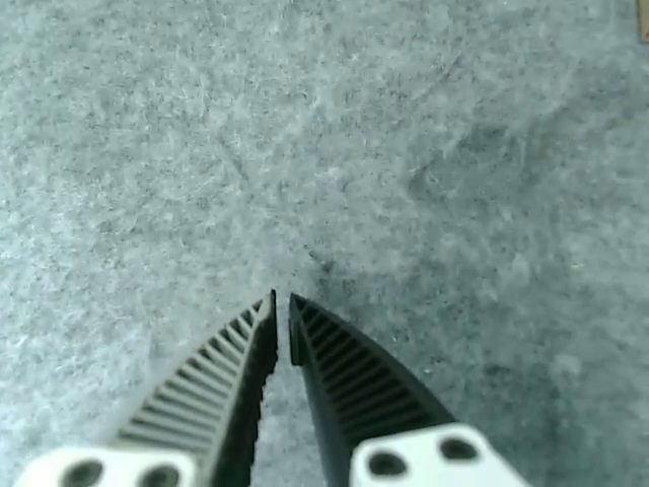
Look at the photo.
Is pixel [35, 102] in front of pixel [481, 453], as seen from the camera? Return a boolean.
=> False
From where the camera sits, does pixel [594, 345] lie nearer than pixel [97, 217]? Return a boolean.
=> True
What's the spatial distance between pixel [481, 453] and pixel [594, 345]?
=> 3.7 inches.
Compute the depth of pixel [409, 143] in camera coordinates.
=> 6.5 inches.
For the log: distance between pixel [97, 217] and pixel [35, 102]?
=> 2.3 inches.
